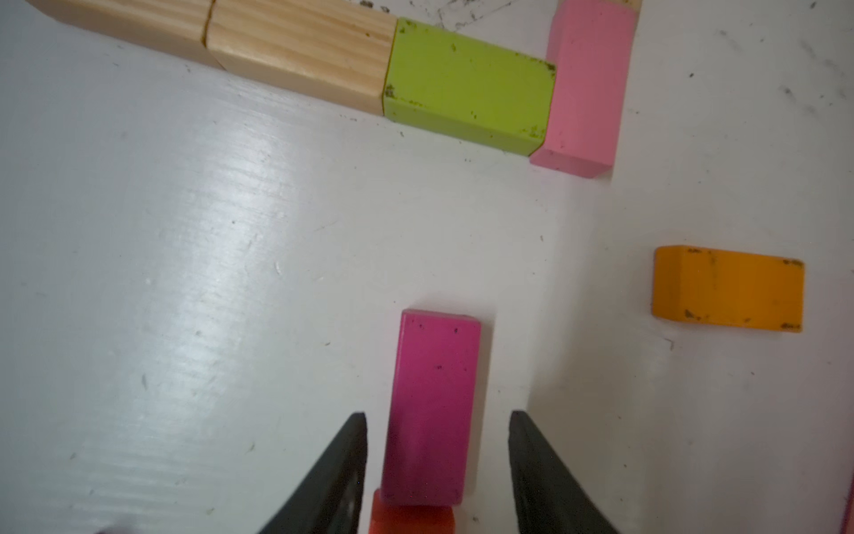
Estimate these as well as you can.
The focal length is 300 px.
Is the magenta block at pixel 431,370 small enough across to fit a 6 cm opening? yes
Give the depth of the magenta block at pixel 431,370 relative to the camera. 10.6 cm
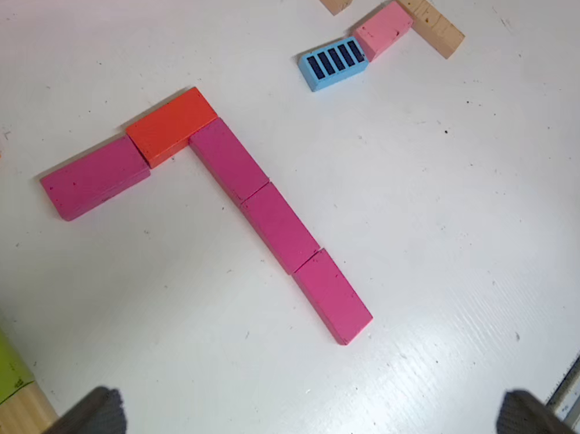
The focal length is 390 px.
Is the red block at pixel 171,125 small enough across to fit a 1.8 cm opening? no
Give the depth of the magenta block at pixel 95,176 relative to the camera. 25.6 cm
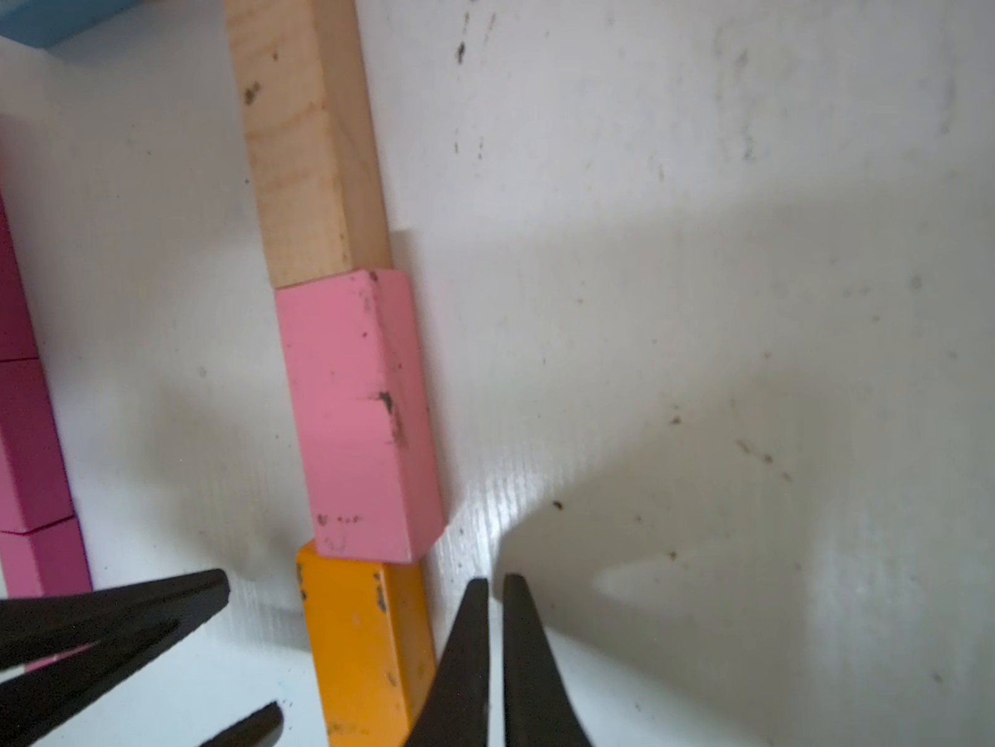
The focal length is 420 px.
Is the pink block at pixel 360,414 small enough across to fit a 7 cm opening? yes
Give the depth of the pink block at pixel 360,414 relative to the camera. 9.1 cm
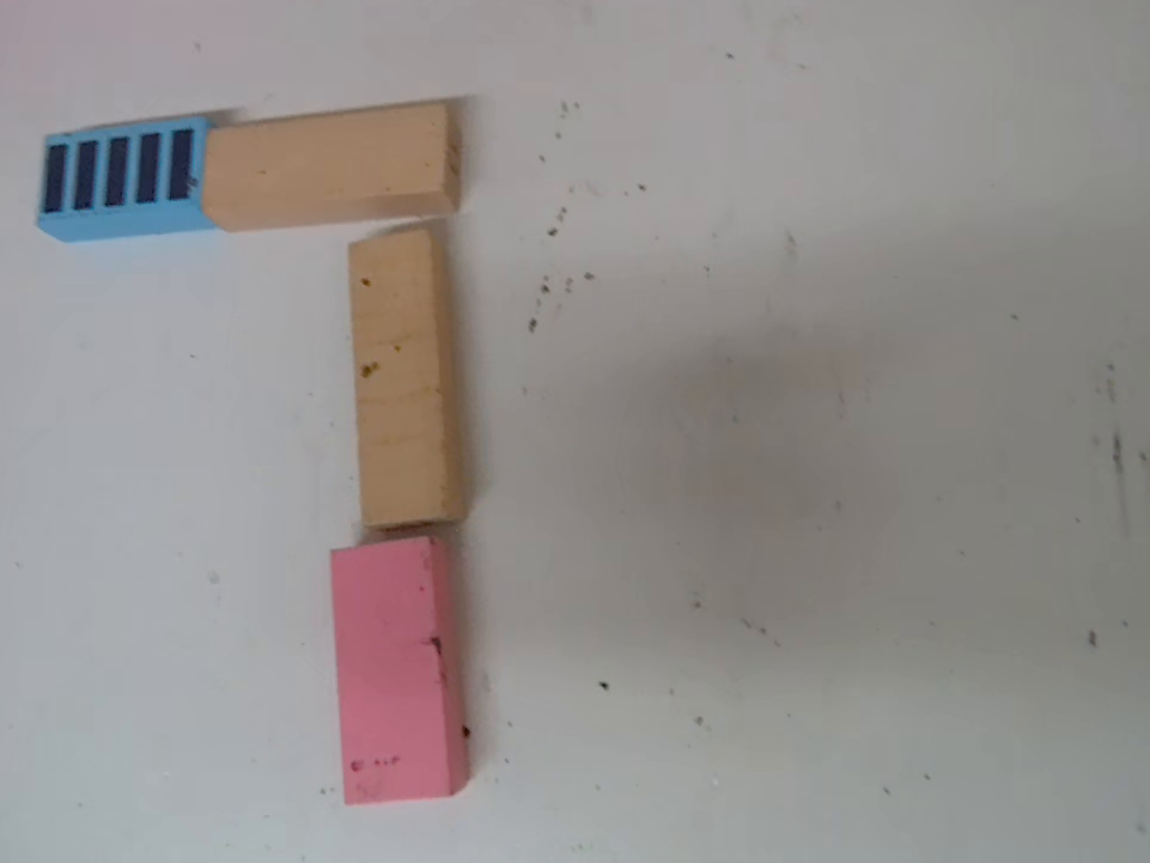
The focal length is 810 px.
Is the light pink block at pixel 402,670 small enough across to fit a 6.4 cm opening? yes
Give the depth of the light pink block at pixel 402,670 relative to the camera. 20.7 cm
